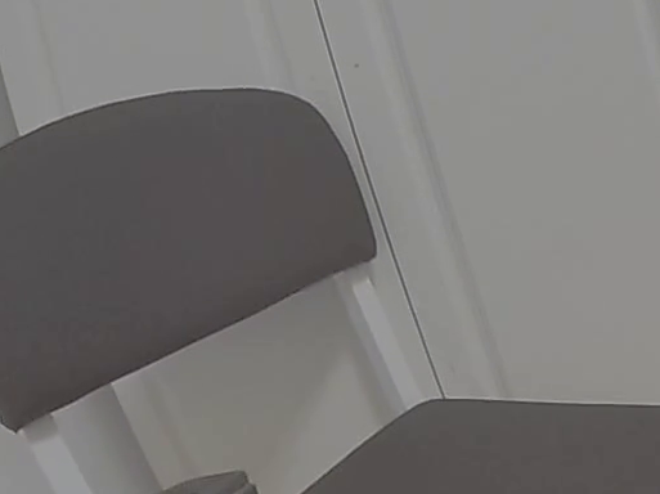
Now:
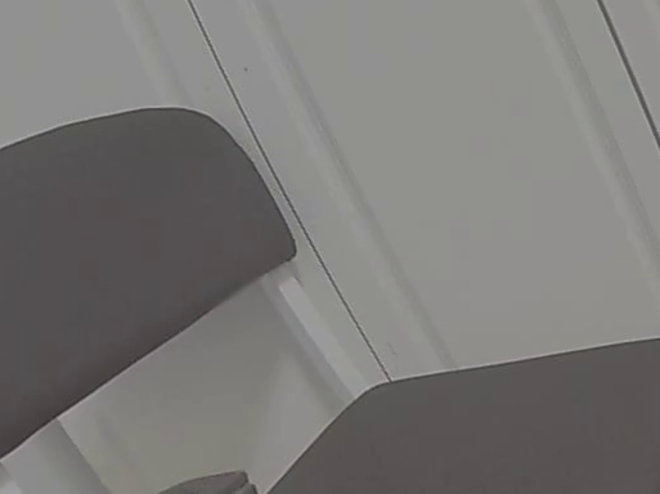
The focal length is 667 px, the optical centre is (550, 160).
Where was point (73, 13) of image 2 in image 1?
out of view
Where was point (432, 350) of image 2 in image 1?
[491, 373]
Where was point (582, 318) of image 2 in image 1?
[644, 367]
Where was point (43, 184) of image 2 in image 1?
[142, 146]
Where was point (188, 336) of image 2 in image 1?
[252, 316]
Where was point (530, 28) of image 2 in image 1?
[644, 71]
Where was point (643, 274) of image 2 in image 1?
out of view
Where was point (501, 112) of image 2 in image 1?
[602, 150]
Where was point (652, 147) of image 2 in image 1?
out of view
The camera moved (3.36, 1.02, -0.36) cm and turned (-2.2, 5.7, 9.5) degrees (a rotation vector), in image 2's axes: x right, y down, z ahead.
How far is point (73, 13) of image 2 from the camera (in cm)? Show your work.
Match in image 1: out of view, so can't triangulate
Estimated depth ~ 60.6 cm
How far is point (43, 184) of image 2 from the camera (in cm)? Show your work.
Match in image 1: (142, 146)
Lens distortion: too large to triangulate
Estimated depth ~ 46.6 cm
